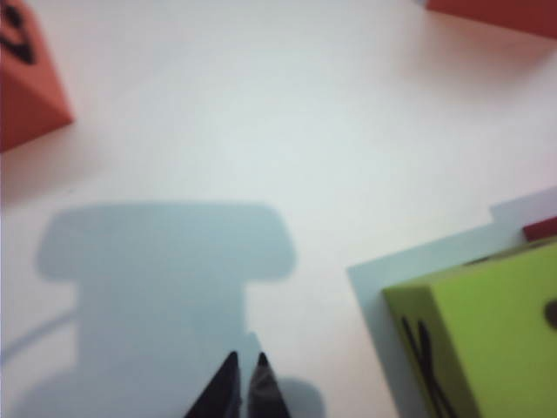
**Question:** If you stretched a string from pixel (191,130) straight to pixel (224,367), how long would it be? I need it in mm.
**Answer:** It comes to 87 mm.

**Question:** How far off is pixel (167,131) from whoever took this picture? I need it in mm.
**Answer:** The depth is 143 mm.

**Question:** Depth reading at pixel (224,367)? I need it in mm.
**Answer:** 88 mm.

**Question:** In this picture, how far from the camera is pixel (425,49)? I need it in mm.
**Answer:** Estimated at 144 mm.

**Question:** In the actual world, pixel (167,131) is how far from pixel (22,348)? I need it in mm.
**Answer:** Roughly 88 mm.

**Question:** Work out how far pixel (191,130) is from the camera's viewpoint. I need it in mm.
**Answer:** About 143 mm from the camera.

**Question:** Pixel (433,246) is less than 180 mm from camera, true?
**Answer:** Yes.

